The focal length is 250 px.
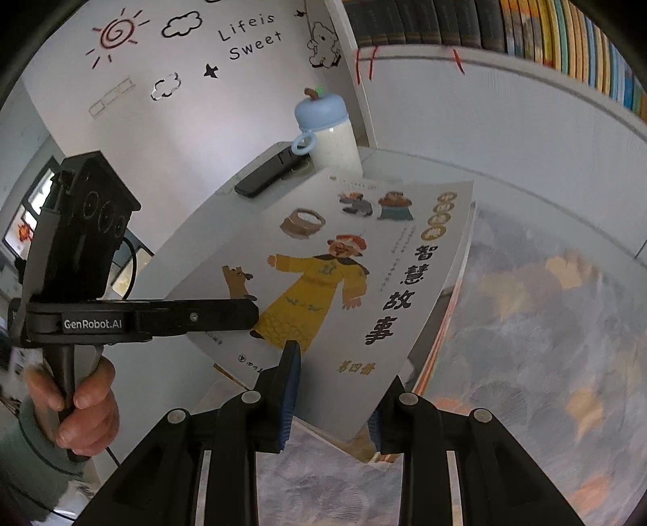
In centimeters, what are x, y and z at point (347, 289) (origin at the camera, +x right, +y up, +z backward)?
(1.2, -0.3, -14.2)

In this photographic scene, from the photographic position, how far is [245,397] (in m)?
0.073

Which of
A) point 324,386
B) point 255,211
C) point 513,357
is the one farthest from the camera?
point 255,211

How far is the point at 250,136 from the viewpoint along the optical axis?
1.192 meters

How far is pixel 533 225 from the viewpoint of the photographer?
0.209m

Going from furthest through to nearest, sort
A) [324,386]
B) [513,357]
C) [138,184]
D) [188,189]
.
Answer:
[188,189] > [138,184] > [513,357] > [324,386]

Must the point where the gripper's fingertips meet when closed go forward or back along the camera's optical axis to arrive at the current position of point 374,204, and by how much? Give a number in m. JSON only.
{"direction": "forward", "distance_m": 0.063}

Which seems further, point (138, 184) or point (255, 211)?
point (138, 184)

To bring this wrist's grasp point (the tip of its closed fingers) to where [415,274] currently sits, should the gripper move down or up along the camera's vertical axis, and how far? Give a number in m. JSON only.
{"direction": "up", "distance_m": 0.043}

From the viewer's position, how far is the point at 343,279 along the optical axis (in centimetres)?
14.8

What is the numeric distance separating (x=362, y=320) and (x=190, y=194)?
53.03 inches

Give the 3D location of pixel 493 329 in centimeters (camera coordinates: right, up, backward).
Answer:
(13.6, -3.6, -16.7)

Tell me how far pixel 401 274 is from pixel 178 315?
0.392ft

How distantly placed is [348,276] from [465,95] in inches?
10.91

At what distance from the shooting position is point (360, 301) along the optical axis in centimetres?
13.3

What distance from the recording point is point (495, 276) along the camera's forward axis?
0.192 m

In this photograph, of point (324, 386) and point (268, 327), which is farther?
point (268, 327)

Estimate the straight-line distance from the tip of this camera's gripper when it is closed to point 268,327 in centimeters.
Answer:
3.6

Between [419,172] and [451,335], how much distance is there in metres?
0.241

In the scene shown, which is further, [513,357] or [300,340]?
[513,357]

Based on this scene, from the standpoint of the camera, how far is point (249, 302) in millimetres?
132

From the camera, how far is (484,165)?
0.262 meters

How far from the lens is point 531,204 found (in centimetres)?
22.5

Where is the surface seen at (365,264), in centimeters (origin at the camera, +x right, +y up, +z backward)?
(2.4, 1.3, -15.1)

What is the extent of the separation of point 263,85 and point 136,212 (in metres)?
0.991

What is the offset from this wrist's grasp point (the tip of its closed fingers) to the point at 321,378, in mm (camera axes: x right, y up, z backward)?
(-3, -6, 23)

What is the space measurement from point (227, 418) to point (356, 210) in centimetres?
17.1
